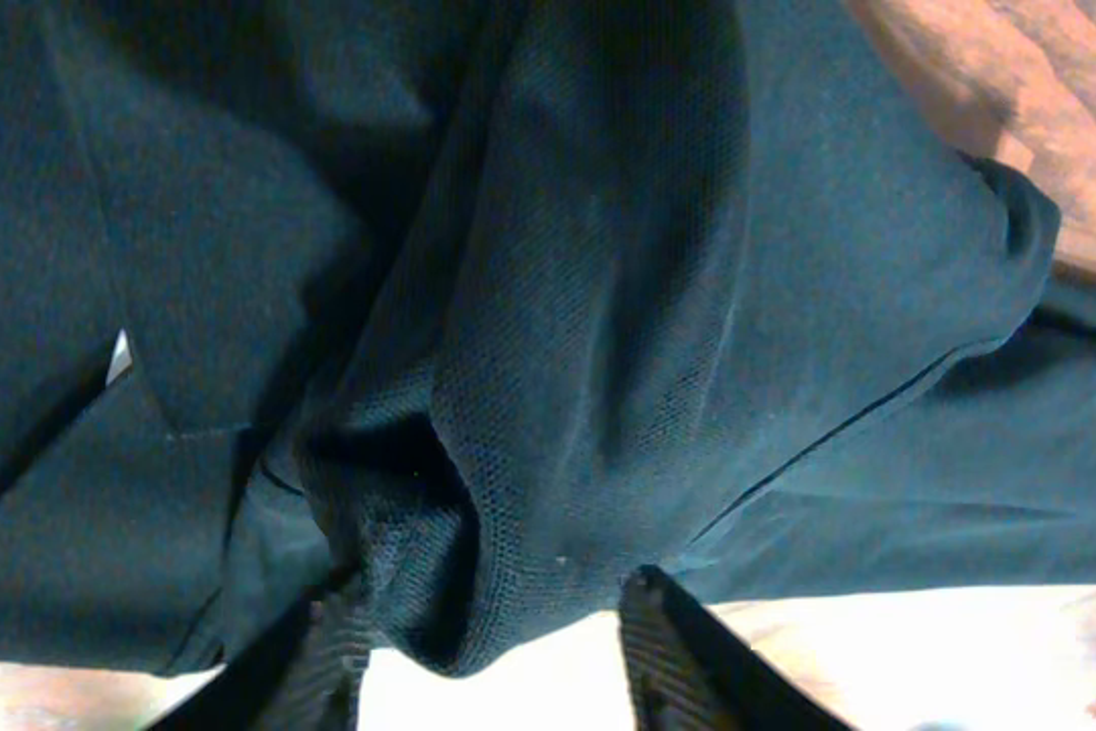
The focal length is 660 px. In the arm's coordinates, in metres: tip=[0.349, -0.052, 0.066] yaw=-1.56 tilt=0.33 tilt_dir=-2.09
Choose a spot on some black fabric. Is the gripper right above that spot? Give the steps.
Black fabric: pixel (656, 264)
Where the gripper would land: (464, 521)
Gap right in the picture ≈ 0.036 m
Gap up in the picture ≈ 0.035 m
Picture right, in the arm's axes = (cos(yaw), sin(yaw)) = (cos(-1.56), sin(-1.56)) = (0.011, -1.000)
Picture up, in the arm's axes = (-sin(yaw), cos(yaw)) = (1.000, 0.011)
Move = gap right * picture right + gap up * picture up = 0.036 * (0.011, -1.000) + 0.035 * (1.000, 0.011) = (0.035, -0.036) m
Target = tip + move = (0.349, -0.052) + (0.035, -0.036) = (0.384, -0.088) m
Distance to move = sqrt(0.035^2 + (-0.036)^2) = 0.050 m
Lined up (within 0.02 m)? 0.050 >= 0.02, so no
